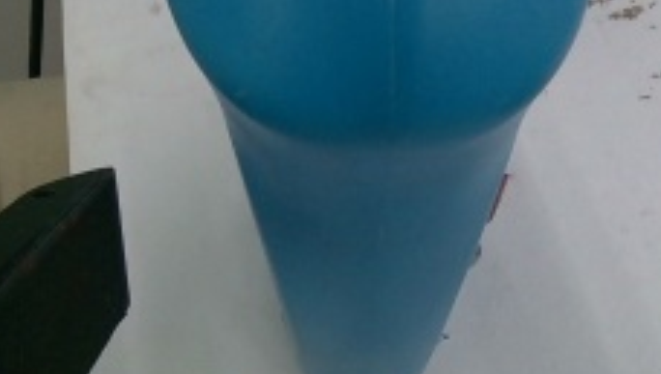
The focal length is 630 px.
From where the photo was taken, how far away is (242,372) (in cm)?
20.6

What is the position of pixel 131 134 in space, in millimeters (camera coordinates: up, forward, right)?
(21, 248, -78)

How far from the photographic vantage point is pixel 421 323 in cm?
13.2

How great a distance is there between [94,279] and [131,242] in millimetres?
147

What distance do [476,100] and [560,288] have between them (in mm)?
168

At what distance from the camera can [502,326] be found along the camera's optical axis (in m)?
0.21

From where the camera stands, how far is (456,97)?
6.5 cm

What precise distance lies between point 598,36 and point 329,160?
23.2 cm

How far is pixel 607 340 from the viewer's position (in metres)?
0.21

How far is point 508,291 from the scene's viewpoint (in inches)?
8.47

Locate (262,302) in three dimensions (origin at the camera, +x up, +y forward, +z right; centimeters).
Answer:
(-3.9, 21.6, -2.3)

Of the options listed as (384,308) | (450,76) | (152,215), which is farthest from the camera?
(152,215)

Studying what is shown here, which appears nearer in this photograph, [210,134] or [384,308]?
[384,308]

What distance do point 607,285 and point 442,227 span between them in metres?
0.15

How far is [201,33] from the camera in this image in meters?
0.07

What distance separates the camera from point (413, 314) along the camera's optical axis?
12.4cm

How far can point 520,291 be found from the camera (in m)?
0.21

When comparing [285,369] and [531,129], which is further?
[531,129]

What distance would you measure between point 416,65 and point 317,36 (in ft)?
0.03

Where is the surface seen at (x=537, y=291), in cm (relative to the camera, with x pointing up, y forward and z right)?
(-3.5, 21.5, 7.1)

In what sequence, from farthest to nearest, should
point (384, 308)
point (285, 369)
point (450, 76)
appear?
point (285, 369) → point (384, 308) → point (450, 76)
